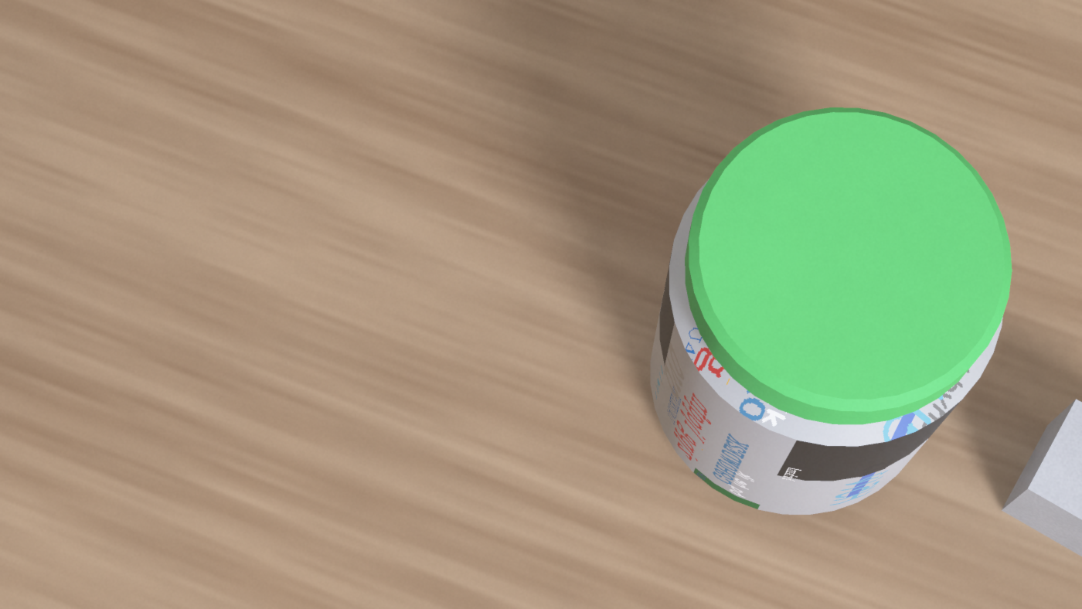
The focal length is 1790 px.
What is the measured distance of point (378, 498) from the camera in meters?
0.457

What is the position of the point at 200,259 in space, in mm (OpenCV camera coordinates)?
(-90, -12, 477)

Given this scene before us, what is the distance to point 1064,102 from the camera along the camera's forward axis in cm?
49.0

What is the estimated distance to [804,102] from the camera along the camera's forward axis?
49.0 cm

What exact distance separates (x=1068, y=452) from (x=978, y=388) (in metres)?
0.038

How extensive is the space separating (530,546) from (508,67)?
5.23 inches

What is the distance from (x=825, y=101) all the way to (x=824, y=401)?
0.150 meters

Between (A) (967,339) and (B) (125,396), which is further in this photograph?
(B) (125,396)

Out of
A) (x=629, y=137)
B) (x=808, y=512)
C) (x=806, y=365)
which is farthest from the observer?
(x=629, y=137)

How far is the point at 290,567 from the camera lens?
451 mm

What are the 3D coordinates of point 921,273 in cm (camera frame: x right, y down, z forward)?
(7.8, -0.6, 36.9)

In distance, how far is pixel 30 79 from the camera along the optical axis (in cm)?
49.3

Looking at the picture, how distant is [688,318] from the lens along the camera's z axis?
1.262ft

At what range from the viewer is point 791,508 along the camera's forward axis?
441mm

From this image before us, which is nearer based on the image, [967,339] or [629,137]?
[967,339]

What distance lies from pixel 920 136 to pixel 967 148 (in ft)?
0.371

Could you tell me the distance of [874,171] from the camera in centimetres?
37.6

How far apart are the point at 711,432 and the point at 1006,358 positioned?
10.2cm

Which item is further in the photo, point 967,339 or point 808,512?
point 808,512

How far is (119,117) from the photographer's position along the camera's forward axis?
489mm

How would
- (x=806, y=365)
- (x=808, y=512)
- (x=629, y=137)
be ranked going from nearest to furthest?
(x=806, y=365) → (x=808, y=512) → (x=629, y=137)

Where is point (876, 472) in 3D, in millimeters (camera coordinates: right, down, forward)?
(78, 39, 414)
